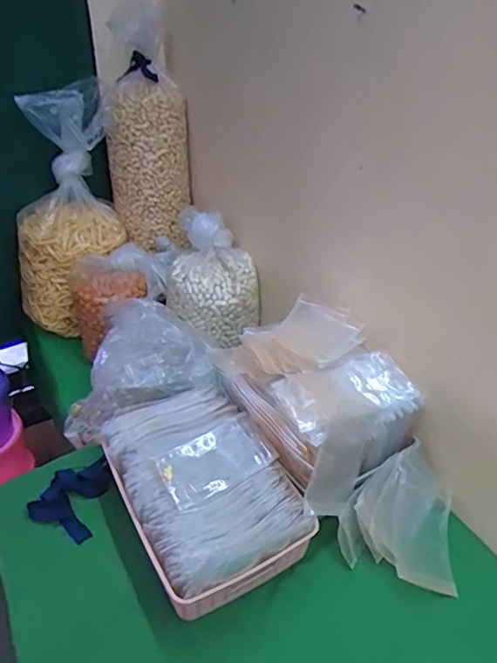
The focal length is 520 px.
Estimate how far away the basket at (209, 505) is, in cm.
80.1
